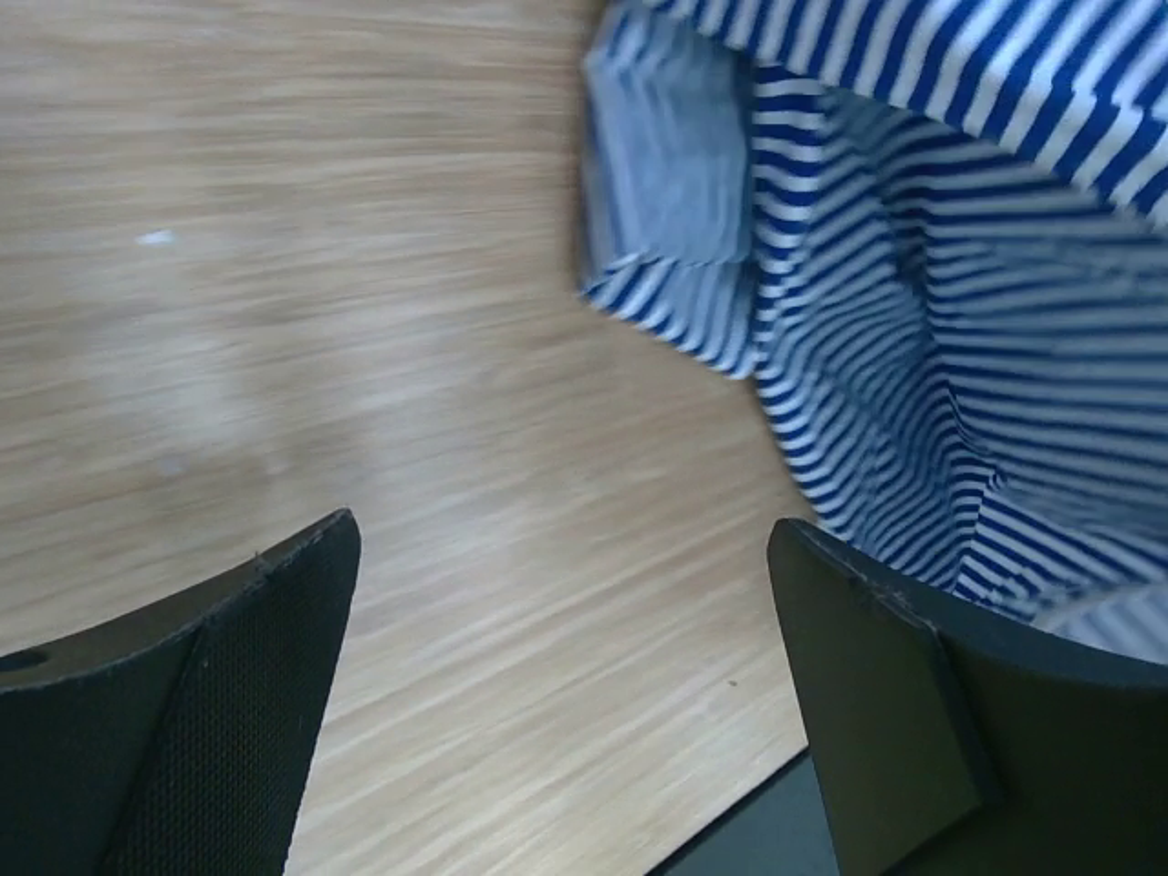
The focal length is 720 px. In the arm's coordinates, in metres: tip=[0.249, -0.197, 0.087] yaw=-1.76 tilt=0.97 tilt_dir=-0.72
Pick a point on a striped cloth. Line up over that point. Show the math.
Striped cloth: pixel (886, 208)
Where the gripper would land: (409, 485)
Error right in the picture ~ 0.165 m
Error up in the picture ~ 0.094 m
Picture right, in the arm's axes = (cos(yaw), sin(yaw)) = (cos(-1.76), sin(-1.76)) = (-0.188, -0.982)
Picture up, in the arm's axes = (-sin(yaw), cos(yaw)) = (0.982, -0.188)
Move = error right * picture right + error up * picture up = 0.165 * (-0.188, -0.982) + 0.094 * (0.982, -0.188) = (0.061, -0.180) m
Goal = tip + move = (0.249, -0.197) + (0.061, -0.180) = (0.310, -0.377) m
Distance to move = sqrt(0.061**2 + (-0.180)**2) = 0.190 m
Lined up before moving (within 0.02 m)? 0.190 >= 0.02, so no
